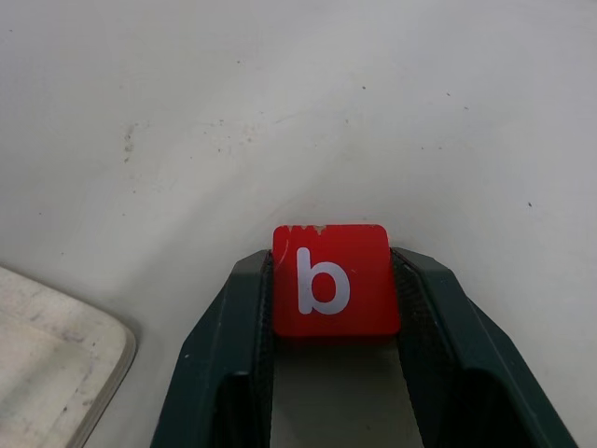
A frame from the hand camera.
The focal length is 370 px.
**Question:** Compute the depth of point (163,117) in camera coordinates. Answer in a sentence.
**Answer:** The camera is 13.0 cm from point (163,117).

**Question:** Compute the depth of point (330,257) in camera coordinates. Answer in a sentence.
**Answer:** The camera is 9.1 cm from point (330,257).

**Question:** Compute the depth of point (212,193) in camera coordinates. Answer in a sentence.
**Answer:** The camera is 11.3 cm from point (212,193).

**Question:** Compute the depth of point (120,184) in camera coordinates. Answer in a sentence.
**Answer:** The camera is 11.5 cm from point (120,184).

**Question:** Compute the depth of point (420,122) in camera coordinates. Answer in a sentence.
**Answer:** The camera is 12.9 cm from point (420,122).

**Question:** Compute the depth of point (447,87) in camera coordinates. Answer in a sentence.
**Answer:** The camera is 13.8 cm from point (447,87).

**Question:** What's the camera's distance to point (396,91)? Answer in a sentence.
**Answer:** It's 13.7 cm away.

